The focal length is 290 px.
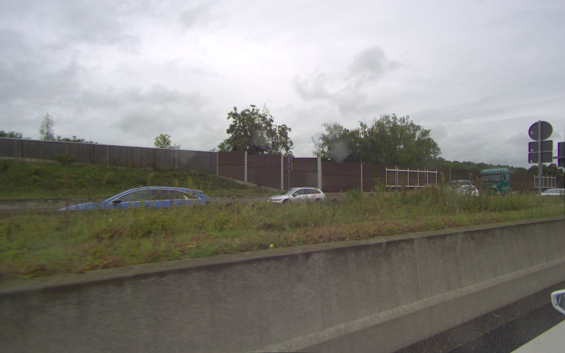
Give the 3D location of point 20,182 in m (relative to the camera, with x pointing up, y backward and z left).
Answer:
(-0.26, -20.74, 18.90)

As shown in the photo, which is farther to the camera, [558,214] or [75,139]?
[75,139]

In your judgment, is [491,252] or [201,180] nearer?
[491,252]

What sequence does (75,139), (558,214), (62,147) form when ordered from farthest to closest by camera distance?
(75,139) → (62,147) → (558,214)

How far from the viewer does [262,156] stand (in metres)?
31.3

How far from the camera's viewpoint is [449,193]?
21.5 ft

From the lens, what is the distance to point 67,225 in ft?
12.9

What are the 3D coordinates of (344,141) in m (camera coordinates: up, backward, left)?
(6.85, -55.49, -11.49)

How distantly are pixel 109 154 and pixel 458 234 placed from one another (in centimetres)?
2901

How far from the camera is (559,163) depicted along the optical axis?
196 ft

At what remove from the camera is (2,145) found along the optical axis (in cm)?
2285

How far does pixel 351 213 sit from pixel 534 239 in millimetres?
2787

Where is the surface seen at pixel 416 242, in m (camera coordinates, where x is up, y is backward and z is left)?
(-0.64, -2.99, -1.37)

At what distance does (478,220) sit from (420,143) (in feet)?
175

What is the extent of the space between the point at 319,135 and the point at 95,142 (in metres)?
44.8

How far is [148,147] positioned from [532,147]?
94.2ft

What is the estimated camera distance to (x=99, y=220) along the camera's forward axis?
4056mm

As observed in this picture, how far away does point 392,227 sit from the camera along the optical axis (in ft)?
10.2

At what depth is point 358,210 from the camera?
6205 mm

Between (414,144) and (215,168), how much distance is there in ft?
135

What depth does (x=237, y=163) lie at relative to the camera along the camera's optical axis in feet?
104

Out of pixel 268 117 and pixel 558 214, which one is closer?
pixel 558 214

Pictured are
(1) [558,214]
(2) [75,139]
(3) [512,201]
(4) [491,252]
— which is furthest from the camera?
(2) [75,139]
